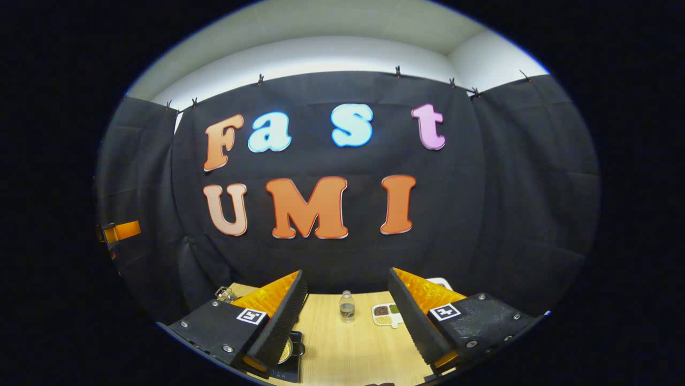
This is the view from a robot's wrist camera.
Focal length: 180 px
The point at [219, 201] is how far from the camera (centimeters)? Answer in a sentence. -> The distance from the camera to the point at [219, 201] is 69.9 cm.
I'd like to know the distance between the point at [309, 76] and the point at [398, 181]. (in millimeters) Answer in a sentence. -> In the real scene, the point at [309, 76] and the point at [398, 181] are separated by 706 mm, point to point.
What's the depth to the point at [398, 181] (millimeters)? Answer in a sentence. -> Along the camera's viewing axis, the point at [398, 181] is 716 mm out.
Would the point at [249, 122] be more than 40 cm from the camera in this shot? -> Yes
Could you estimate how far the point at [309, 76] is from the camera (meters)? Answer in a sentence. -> The estimated depth of the point at [309, 76] from the camera is 0.618 m.
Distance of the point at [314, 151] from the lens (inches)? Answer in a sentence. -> Relative to the camera, the point at [314, 151] sits at a depth of 27.0 in.
